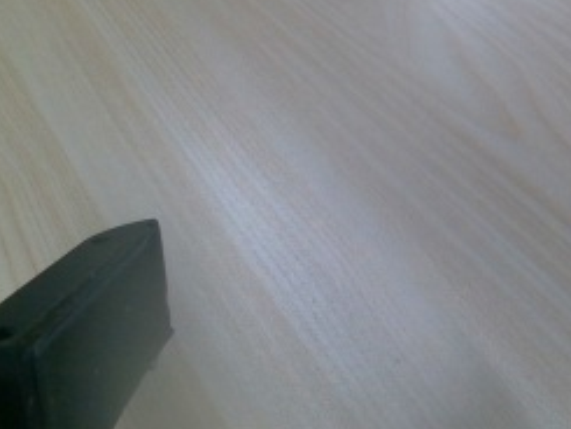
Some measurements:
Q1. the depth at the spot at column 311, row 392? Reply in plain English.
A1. From the lens, the spot at column 311, row 392 is about 13.9 centimeters away.

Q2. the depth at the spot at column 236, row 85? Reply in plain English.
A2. From the lens, the spot at column 236, row 85 is about 19.2 centimeters away.

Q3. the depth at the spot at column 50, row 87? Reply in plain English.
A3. From the lens, the spot at column 50, row 87 is about 19.4 centimeters away.

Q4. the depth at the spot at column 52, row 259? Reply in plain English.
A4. From the lens, the spot at column 52, row 259 is about 15.9 centimeters away.

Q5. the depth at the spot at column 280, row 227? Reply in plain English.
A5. From the lens, the spot at column 280, row 227 is about 16.3 centimeters away.

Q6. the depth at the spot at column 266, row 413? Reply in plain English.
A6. From the lens, the spot at column 266, row 413 is about 13.7 centimeters away.

